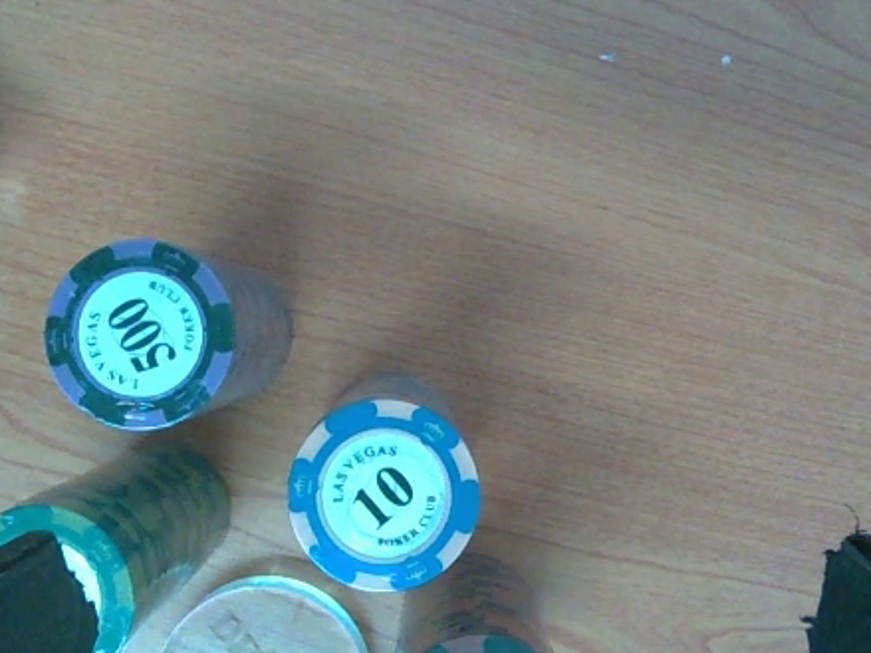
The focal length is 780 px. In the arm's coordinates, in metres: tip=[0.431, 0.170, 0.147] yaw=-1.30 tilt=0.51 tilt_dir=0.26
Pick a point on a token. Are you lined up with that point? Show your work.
Token: pixel (381, 487)
Going straight down, the gripper lands at: (444, 479)
Offset right in the image ≈ -0.013 m
Offset up in the image ≈ -0.002 m
Image right, in the arm's axes = (cos(yaw), sin(yaw)) = (cos(-1.30), sin(-1.30)) = (0.267, -0.964)
Image up, in the arm's axes = (-sin(yaw), cos(yaw)) = (0.964, 0.267)
Move = offset right * image right + offset up * image up = -0.013 * (0.267, -0.964) + (-0.002) * (0.964, 0.267) = (-0.005, 0.012) m
Target = tip + move = (0.431, 0.170) + (-0.005, 0.012) = (0.426, 0.182) m
Distance to move = sqrt((-0.005)^2 + 0.012^2) = 0.013 m
Lined up (within 0.02 m)? 0.013 < 0.02, so yes
